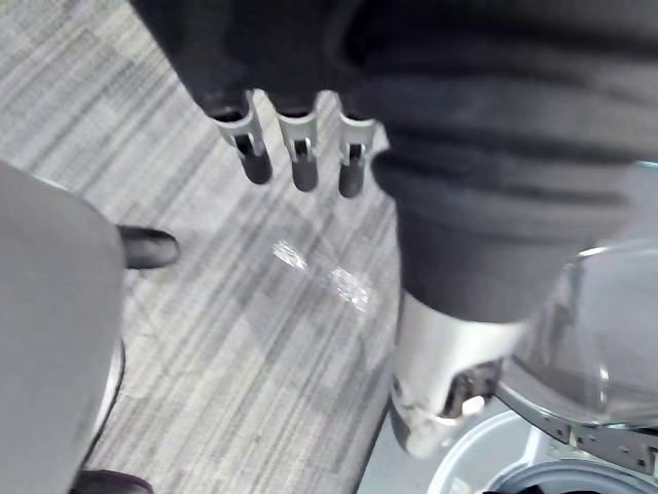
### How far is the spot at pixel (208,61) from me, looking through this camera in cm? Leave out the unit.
7.3

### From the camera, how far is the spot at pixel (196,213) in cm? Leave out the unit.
61.4

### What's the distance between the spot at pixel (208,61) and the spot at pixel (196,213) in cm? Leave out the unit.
59.6

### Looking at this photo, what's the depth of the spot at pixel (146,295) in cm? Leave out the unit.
56.9

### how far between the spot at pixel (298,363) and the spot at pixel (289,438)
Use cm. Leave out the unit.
14.3

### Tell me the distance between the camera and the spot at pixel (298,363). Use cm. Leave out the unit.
64.0

